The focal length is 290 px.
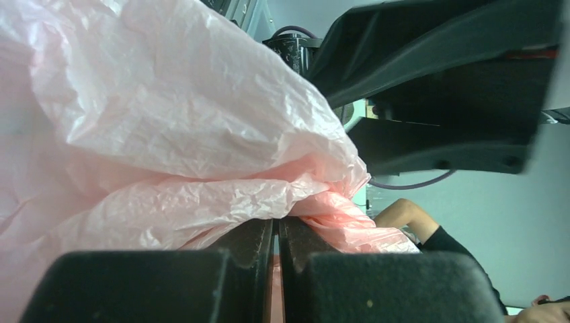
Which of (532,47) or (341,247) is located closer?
(341,247)

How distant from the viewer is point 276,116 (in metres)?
0.105

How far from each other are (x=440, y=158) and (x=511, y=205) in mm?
2464

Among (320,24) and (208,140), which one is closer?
(208,140)

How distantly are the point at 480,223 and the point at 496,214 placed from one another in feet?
0.406

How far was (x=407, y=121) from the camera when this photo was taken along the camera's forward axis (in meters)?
0.185

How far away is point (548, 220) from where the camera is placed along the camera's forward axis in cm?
195.3

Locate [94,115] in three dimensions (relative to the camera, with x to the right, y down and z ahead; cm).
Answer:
(-7.4, -2.0, 11.5)

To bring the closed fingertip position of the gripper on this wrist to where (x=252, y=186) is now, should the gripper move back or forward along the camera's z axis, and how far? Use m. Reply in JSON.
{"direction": "back", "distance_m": 0.046}

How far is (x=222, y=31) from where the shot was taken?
0.112 meters

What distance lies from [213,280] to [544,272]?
2.644 m

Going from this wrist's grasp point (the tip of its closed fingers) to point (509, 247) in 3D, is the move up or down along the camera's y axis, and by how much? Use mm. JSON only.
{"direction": "down", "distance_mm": 561}

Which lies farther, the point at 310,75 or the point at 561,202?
the point at 561,202

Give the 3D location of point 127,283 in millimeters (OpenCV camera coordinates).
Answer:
(-16, 13, 31)

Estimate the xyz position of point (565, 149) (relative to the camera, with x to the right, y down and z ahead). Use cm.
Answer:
(200.4, -10.2, 201.2)

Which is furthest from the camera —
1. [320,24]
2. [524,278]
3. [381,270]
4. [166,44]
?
[524,278]

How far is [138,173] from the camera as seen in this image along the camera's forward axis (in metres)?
0.114

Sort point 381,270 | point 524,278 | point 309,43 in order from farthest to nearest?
point 524,278
point 309,43
point 381,270

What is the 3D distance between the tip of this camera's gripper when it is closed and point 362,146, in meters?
0.066

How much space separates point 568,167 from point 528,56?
264.4cm

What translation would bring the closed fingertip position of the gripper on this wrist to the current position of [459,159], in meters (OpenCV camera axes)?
(0.103, -0.020, 0.013)

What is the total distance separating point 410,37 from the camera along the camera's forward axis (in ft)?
0.472

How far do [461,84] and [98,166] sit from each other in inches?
7.12

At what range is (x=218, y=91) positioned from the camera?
0.112 m

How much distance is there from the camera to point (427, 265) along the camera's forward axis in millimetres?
32

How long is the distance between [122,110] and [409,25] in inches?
5.48

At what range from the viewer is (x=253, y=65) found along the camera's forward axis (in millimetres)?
109
